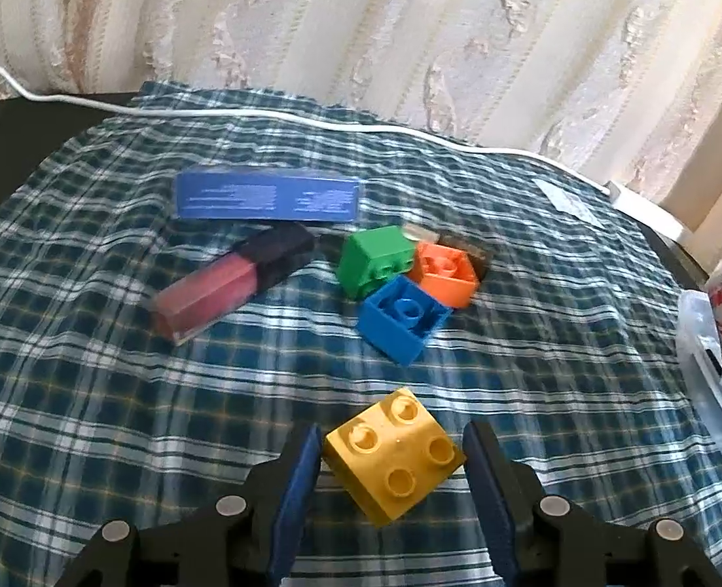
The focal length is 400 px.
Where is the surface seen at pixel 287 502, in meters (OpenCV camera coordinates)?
(-0.016, 0.044, 0.076)

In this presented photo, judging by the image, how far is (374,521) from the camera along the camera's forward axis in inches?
4.20

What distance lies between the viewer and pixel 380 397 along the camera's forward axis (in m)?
0.17

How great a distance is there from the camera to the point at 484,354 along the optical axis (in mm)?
203

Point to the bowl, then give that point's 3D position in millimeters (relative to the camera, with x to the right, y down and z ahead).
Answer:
(698, 372), at (238, 51, 206)

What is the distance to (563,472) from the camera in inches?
6.20

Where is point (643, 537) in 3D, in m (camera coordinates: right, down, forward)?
(0.058, 0.050, 0.057)

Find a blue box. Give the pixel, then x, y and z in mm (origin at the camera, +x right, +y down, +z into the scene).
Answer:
(268, 200), at (-48, -49, 203)

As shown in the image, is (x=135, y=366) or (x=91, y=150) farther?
(x=91, y=150)

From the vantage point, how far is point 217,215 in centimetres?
19.8

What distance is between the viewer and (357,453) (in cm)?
10.5

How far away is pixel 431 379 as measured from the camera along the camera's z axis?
7.18 inches

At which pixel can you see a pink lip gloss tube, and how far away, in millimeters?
(232,290), 175 millimeters

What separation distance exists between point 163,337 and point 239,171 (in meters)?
0.09

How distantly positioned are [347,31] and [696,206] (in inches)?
23.63

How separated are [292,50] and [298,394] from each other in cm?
38.8

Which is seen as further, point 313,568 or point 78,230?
point 78,230

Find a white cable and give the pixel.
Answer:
(330,126)

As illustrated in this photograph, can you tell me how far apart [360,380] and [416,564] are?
3.22 inches

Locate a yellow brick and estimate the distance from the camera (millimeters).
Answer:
(393, 464), 105 millimeters

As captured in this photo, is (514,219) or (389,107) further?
(389,107)

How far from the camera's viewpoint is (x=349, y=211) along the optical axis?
0.22 meters
